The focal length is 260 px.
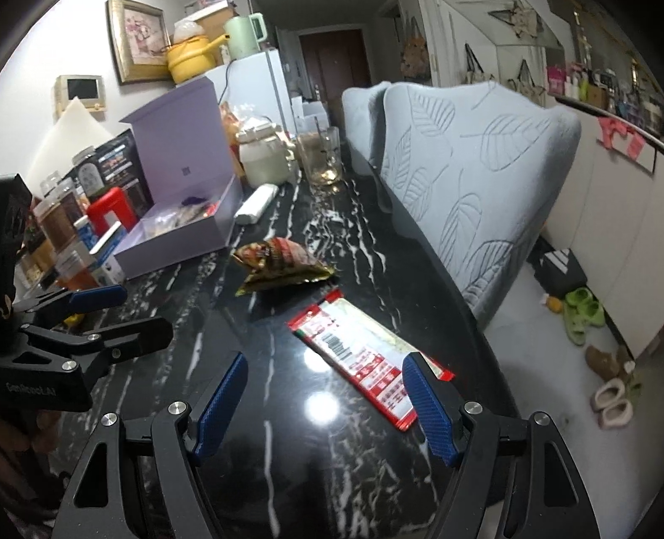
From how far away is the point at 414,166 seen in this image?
433 mm

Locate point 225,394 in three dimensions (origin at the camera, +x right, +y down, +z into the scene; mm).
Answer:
(-41, 47, 85)

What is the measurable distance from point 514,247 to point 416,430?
19.6 cm

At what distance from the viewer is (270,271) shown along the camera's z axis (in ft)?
0.81

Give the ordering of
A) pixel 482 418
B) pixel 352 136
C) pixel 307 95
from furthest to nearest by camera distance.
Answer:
pixel 307 95 → pixel 352 136 → pixel 482 418

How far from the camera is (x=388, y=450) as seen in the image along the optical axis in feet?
0.45

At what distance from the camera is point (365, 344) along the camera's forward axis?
196 mm

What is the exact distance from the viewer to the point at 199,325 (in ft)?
0.84

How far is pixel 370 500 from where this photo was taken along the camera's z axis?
0.11 metres

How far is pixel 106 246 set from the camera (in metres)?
0.33

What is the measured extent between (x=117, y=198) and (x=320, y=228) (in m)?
0.43

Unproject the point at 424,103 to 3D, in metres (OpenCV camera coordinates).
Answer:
(0.171, -0.310, 0.386)

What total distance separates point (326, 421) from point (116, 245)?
0.47 meters

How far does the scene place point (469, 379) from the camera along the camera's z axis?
165 mm

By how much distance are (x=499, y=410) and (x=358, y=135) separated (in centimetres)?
84.7

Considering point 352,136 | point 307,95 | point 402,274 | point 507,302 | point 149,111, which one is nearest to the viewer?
point 402,274

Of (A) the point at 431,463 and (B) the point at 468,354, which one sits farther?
(B) the point at 468,354

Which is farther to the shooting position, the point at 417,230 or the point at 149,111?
the point at 149,111

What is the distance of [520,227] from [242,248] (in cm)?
28.9

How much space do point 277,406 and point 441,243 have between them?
0.30 metres

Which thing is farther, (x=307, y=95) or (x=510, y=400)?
(x=307, y=95)

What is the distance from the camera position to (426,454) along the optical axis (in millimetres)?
130

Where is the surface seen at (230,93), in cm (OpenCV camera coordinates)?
(-45.1, -81.2, 91.2)
